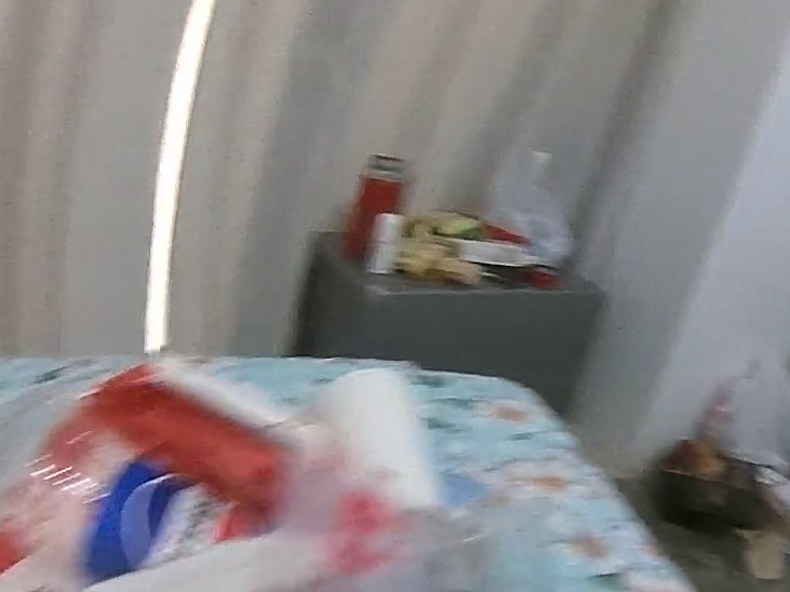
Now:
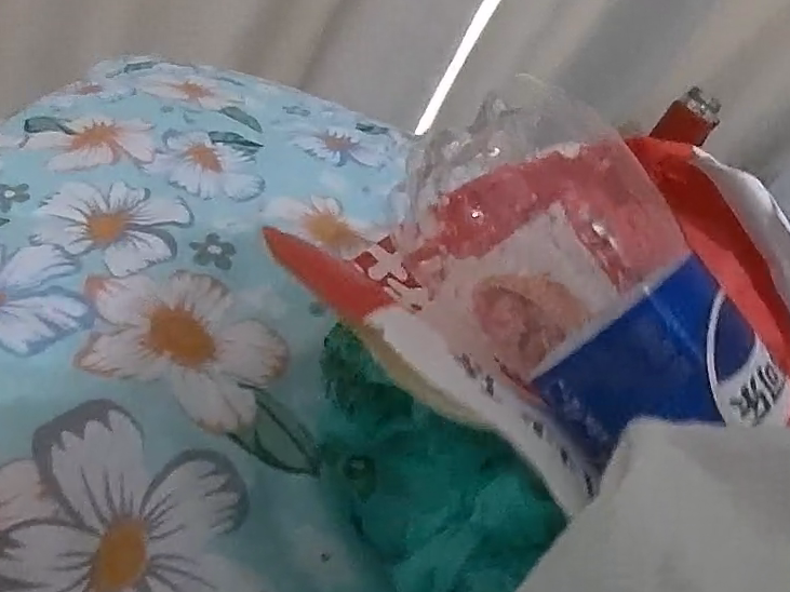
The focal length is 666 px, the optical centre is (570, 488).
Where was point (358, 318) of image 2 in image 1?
out of view
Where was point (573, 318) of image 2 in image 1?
[65, 544]
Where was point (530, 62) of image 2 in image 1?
[223, 197]
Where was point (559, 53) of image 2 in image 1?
[246, 178]
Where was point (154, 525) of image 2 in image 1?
out of view
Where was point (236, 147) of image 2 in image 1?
out of view
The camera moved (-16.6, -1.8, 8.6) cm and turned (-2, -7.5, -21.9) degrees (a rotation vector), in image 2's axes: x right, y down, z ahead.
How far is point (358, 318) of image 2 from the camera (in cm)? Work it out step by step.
In image 1: out of view, so can't triangulate
Depth ≈ 10.9 cm
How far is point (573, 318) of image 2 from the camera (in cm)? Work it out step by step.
In image 1: (65, 544)
Lens distortion: too large to triangulate
Depth ≈ 14.6 cm
